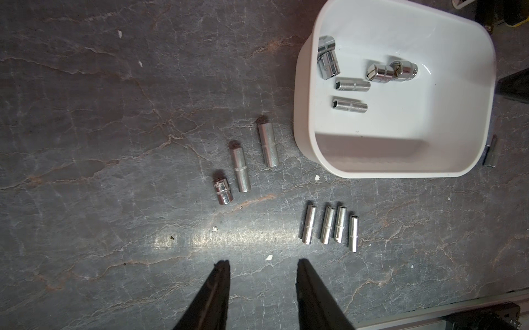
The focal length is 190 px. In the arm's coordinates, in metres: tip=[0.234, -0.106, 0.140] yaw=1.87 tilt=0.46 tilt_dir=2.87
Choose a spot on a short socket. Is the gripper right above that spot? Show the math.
Short socket: pixel (223, 190)
Spot straight below the gripper: (234, 199)
Error right in the picture ≈ -0.012 m
Error up in the picture ≈ 0.014 m
Picture right, in the arm's axes = (cos(yaw), sin(yaw)) = (cos(1.87), sin(1.87)) = (-0.295, 0.956)
Picture up, in the arm's axes = (-sin(yaw), cos(yaw)) = (-0.956, -0.295)
Move = error right × picture right + error up × picture up = -0.012 × (-0.295, 0.956) + 0.014 × (-0.956, -0.295) = (-0.010, -0.016) m
Goal = tip + move = (0.234, -0.106) + (-0.010, -0.016) = (0.224, -0.122) m
Length of the move = √((-0.010)² + (-0.016)²) = 0.019 m
Lined up (within 0.02 m)? 0.019 < 0.02, so yes
